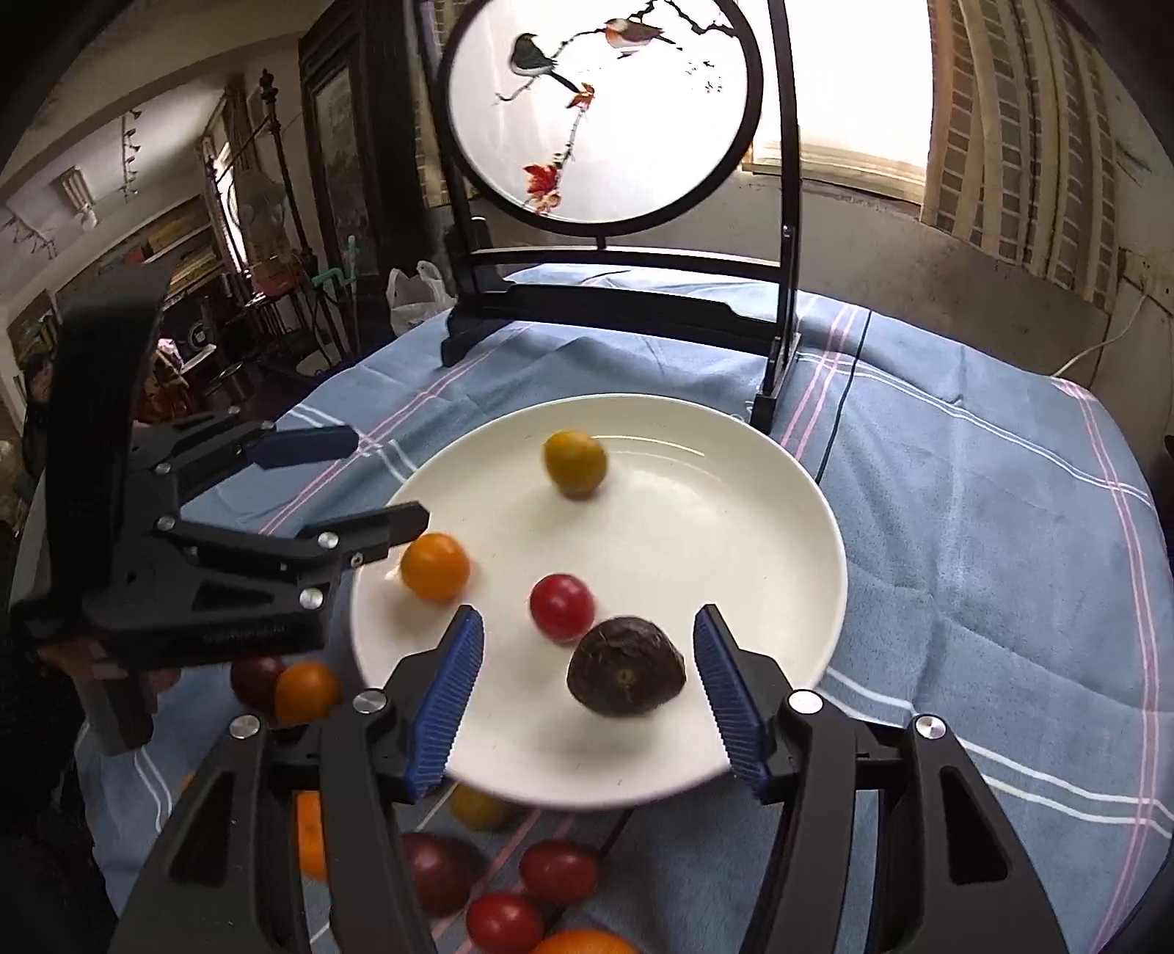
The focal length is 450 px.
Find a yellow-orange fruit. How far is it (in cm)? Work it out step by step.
Position in the image: (574, 464)
Endpoints: (543, 446), (603, 480)
Size in pixels = √((603 - 543)² + (480 - 446)²) = 69 px
Real size ≈ 4.2 cm
Distance from the camera = focal length × real size / size in pixels = 450 × 4.2 / 69 = 27.4 cm
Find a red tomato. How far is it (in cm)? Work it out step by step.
Position in the image: (562, 607)
Endpoints: (541, 632), (583, 582)
Size in pixels = √((583 - 541)² + (632 - 582)²) = 65 px
Real size ≈ 3.0 cm
Distance from the camera = focal length × real size / size in pixels = 450 × 3.0 / 65 = 20.8 cm
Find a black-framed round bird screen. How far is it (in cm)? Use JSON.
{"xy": [617, 133], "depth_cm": 28.0}
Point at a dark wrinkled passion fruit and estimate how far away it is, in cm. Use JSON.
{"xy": [626, 677], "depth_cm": 16.6}
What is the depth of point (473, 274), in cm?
45.3
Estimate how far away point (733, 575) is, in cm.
22.5
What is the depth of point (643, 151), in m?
0.284
